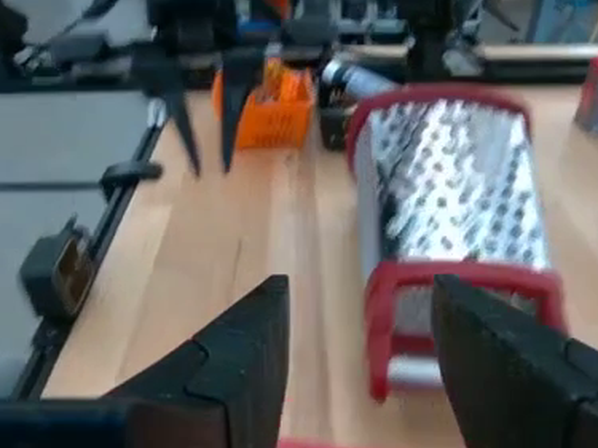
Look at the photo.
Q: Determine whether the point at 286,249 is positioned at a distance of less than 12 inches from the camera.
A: Nope.
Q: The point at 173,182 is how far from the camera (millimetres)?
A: Roughly 551 millimetres.
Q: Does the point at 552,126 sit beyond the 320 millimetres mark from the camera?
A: Yep.
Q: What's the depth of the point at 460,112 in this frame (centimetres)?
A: Maybe 40.7 centimetres.
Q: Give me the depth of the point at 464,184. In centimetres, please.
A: Roughly 35.3 centimetres.
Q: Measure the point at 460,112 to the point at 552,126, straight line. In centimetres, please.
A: approx 30.9 centimetres
